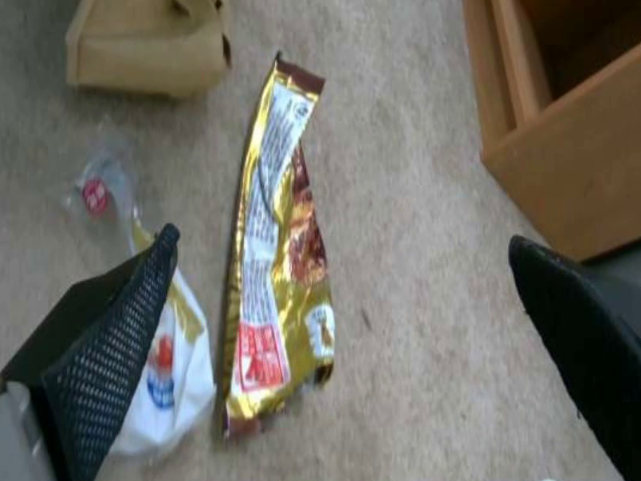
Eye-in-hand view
How far does the spot at (458, 221) lie from the point of view of this shot? 48.0 centimeters
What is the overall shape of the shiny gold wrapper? Long and narrow
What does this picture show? Two gripper fingers are seen above a carpeted floor with a shiny wrapper, a crumpled plastic package, a brown item and part of a wooden piece of furniture.
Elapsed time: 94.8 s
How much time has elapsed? 94.8 s
